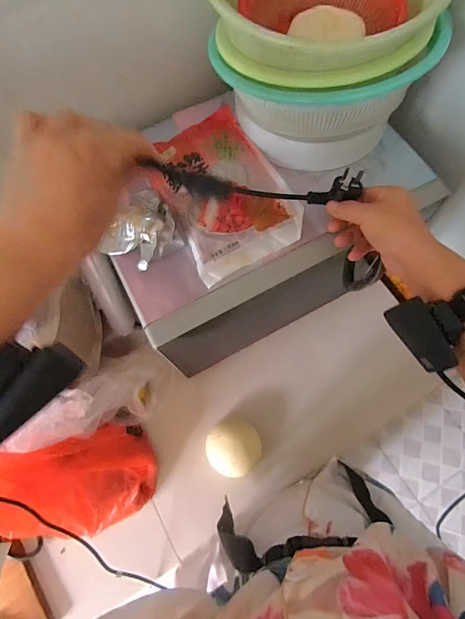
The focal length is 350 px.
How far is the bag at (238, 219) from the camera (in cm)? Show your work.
Endpoints: (187, 127), (260, 261)
Physical size ≈ 20.5 cm
Apparent size = √((260 - 187)² + (261 - 127)²) = 153 px
Distance = focal length × physical size / apparent size = 350 × 20.5 / 153 = 46.9 cm
